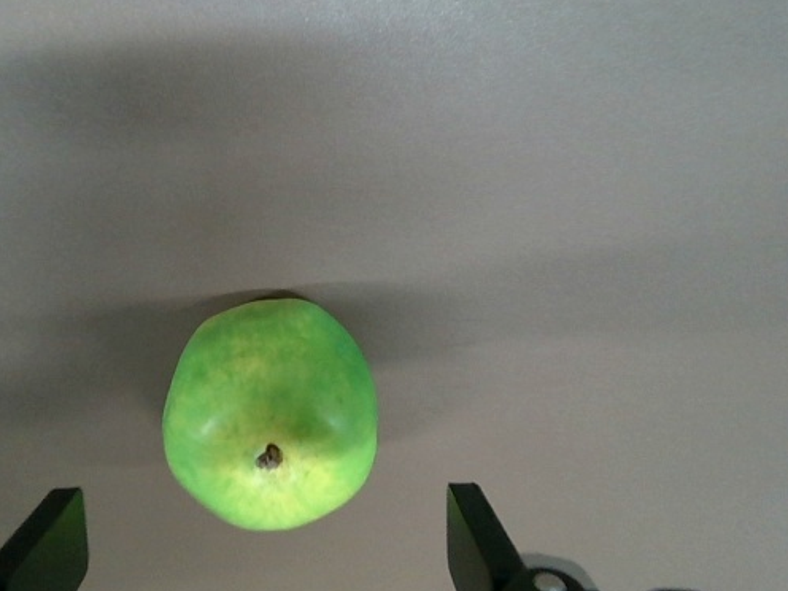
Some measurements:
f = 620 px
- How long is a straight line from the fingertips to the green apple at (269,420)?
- 34 millimetres
